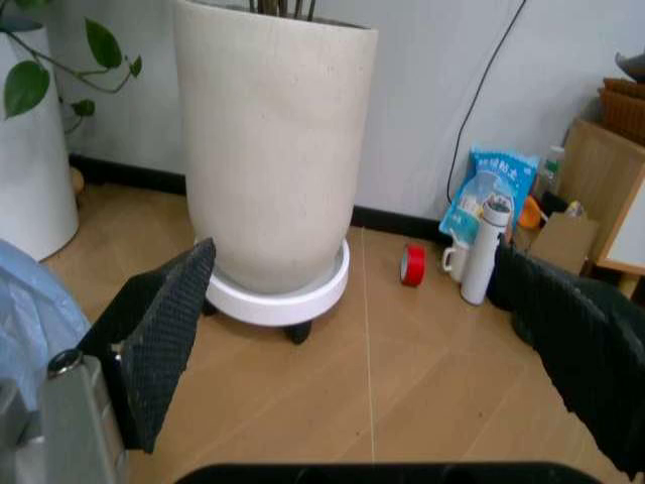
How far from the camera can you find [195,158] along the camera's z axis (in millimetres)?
632

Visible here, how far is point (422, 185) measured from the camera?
44.92 inches

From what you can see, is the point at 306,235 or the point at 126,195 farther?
the point at 126,195

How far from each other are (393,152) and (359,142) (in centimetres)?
47.6

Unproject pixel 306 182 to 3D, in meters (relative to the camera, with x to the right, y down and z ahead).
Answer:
(-0.026, -0.089, 0.604)

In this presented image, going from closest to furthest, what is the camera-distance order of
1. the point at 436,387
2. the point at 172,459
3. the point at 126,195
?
1. the point at 172,459
2. the point at 436,387
3. the point at 126,195

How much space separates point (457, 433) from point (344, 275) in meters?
0.34

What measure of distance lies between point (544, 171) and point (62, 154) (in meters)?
1.41

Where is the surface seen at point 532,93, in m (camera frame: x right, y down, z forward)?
(0.659, -0.357, 1.007)

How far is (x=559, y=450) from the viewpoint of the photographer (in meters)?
0.66

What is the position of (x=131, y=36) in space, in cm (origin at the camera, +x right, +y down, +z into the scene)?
(-60.6, -50.1, 102.9)

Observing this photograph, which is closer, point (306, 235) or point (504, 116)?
point (306, 235)

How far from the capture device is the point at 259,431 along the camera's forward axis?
60.9 cm

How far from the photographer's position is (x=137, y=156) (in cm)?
117.9

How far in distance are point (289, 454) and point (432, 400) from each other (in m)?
0.32

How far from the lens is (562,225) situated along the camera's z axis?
33.09 inches

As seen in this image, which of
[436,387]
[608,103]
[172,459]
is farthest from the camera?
[608,103]

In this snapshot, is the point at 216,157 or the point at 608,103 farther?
the point at 608,103

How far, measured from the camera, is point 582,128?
966mm

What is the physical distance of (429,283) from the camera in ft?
3.30

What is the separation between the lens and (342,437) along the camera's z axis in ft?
2.04

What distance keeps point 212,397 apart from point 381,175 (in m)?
0.77

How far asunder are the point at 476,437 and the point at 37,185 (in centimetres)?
111.1
